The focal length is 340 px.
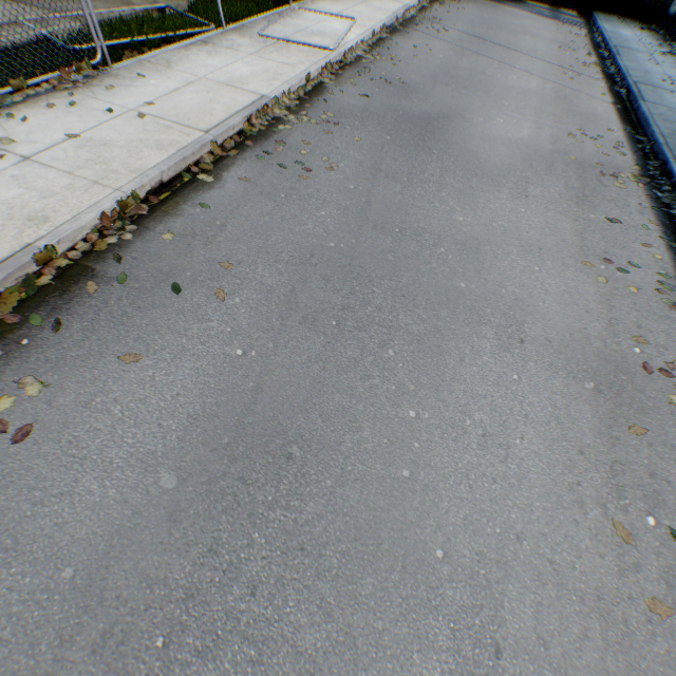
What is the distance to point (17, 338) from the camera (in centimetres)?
304

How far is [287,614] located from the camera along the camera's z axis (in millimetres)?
2125

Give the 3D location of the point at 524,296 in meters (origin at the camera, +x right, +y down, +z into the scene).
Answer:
(2.29, -0.51, 4.16)

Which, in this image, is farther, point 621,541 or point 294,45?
point 294,45

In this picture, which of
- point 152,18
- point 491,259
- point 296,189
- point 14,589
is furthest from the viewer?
point 152,18

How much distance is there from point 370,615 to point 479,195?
564 cm

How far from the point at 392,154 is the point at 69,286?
5241mm

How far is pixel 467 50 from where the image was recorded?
35.6 ft

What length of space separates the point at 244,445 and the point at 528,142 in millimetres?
8050

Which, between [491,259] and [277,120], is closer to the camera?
[491,259]

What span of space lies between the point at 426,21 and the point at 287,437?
1643 cm

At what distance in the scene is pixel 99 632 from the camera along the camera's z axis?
198 cm

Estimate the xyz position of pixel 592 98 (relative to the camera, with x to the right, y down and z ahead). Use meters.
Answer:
(6.98, -6.57, 9.29)

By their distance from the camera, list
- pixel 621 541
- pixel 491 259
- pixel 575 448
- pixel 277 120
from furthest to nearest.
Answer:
pixel 277 120
pixel 491 259
pixel 575 448
pixel 621 541

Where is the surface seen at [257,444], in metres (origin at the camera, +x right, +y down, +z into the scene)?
(-0.65, 0.86, 2.73)

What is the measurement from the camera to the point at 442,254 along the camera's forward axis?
4465 millimetres

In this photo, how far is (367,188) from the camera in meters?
5.21

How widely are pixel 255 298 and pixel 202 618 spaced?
2.66m

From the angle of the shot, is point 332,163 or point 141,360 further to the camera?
point 332,163

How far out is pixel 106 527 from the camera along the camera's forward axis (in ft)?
7.49

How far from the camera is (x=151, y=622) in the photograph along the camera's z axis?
2.03m

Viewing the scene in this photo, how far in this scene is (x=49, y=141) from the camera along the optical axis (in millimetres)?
4617

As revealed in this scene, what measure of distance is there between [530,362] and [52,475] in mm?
4290
